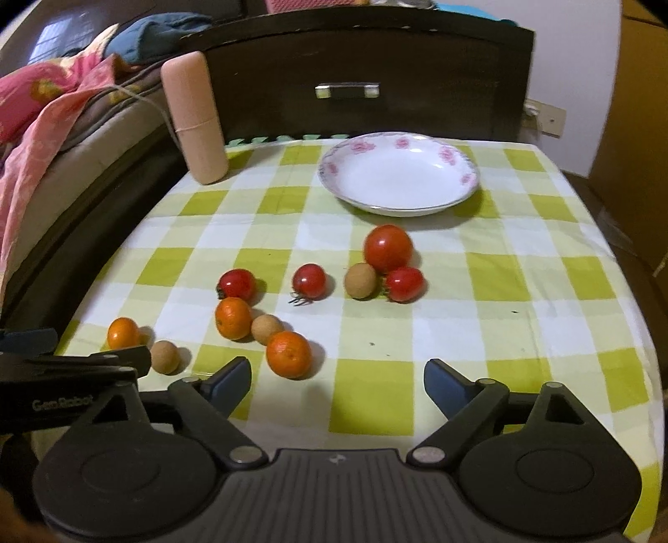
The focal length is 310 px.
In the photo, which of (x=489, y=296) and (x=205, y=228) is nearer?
(x=489, y=296)

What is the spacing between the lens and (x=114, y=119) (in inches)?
11.70

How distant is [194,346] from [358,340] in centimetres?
13.6

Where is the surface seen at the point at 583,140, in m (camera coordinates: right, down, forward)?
(0.767, -0.467, 0.652)

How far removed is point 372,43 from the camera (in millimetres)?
339

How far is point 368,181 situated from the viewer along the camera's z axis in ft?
1.182

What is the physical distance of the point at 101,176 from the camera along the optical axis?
0.304 metres

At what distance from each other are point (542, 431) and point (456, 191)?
319 millimetres

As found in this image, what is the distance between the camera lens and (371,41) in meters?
0.337

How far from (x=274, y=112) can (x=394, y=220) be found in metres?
0.304

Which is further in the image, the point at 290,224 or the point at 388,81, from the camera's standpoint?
the point at 388,81

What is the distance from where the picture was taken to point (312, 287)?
25.4 cm

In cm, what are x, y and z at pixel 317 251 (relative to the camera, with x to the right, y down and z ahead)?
(-1.9, -3.8, 30.2)

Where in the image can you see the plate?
(399,207)

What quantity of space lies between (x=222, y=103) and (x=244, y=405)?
48.8cm

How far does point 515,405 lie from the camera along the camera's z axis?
79 millimetres

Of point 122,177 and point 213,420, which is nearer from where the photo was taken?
point 213,420

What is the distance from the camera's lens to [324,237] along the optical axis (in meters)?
0.314
